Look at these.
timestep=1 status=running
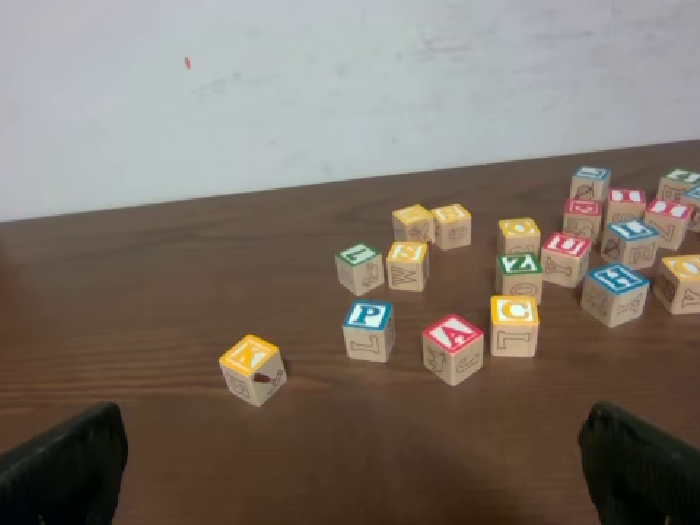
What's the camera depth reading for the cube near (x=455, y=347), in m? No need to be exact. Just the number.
0.30
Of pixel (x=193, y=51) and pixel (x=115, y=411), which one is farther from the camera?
pixel (x=193, y=51)
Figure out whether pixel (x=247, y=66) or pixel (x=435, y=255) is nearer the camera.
pixel (x=435, y=255)
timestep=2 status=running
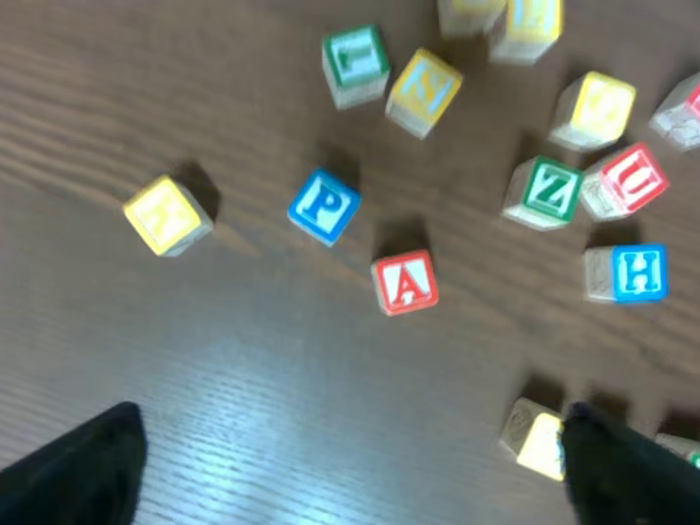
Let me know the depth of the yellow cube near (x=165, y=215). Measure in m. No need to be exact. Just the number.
0.25
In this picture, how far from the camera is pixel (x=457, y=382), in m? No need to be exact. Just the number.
0.29
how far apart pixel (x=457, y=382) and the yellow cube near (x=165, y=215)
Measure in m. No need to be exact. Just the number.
0.19
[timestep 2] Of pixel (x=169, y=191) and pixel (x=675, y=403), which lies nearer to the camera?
pixel (x=169, y=191)
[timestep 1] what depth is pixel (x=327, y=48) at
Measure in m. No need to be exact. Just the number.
0.54
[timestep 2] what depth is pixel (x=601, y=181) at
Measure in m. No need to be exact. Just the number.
0.27
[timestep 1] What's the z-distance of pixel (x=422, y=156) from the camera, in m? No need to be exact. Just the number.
0.61
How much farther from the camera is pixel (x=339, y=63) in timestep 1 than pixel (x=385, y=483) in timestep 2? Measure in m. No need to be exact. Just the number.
0.26
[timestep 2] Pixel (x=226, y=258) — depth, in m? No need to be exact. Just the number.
0.28
